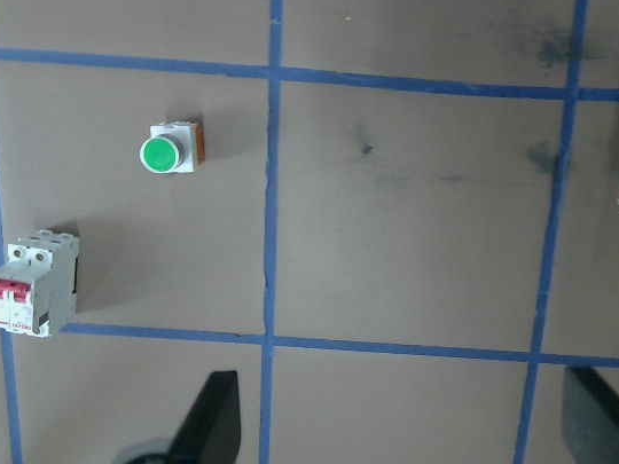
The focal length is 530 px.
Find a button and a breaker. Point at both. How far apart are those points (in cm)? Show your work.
Button: pixel (170, 151), depth ≈ 38.6 cm
Breaker: pixel (31, 283), depth ≈ 40.2 cm
Gap across the image ≈ 15.0 cm
Depth gap = 40.2 - 38.6 = 1.6 cm
Straight-line distance = √(gap across the image² + depth gap²) = √(15.0² + 1.6²) = 15.1 cm
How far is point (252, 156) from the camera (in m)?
0.45
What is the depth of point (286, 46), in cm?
42.8
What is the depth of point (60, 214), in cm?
45.6
